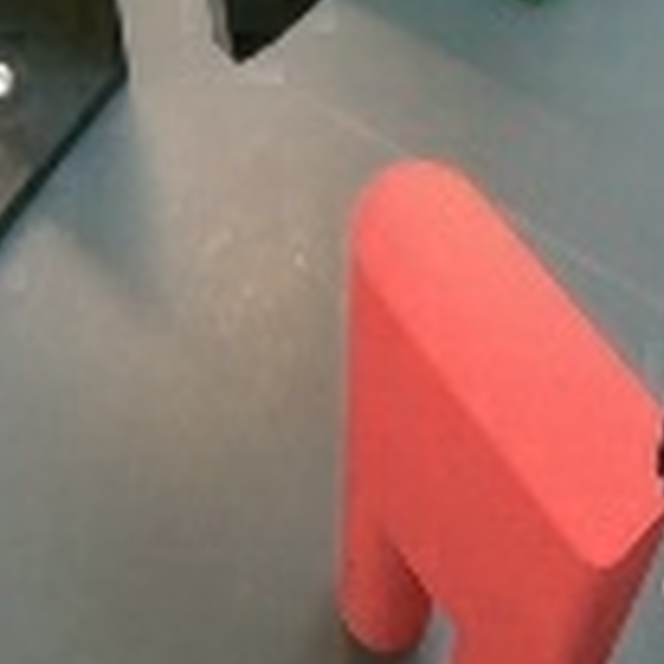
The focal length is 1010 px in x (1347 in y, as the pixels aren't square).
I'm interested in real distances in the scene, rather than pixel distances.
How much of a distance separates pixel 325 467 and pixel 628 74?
0.501 feet

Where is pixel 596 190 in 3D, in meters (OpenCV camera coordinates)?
(0.082, -0.033, 0.308)

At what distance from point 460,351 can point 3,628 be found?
139 millimetres

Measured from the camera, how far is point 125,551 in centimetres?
25.0

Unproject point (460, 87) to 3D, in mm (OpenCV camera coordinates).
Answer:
(42, -59, 327)

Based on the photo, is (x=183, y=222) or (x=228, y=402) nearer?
(x=228, y=402)

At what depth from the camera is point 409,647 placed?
238mm

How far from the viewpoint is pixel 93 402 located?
0.269m

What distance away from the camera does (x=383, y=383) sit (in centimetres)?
17.0

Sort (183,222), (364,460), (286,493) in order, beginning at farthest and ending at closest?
(183,222)
(286,493)
(364,460)

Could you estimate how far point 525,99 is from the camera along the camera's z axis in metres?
0.325

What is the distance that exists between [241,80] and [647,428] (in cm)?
20.6

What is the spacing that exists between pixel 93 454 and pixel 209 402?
31 millimetres

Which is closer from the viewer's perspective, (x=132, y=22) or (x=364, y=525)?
(x=364, y=525)

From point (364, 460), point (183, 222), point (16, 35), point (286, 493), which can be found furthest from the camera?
point (16, 35)

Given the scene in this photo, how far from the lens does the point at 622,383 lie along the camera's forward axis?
0.496 ft

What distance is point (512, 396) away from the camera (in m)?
0.150

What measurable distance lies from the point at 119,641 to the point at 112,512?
0.086 feet

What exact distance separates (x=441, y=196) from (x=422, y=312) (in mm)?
19

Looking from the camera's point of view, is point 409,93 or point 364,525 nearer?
point 364,525

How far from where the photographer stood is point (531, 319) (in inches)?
6.17

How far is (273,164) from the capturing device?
0.309 m

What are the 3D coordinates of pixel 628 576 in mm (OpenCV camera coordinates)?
(45, 28, 148)
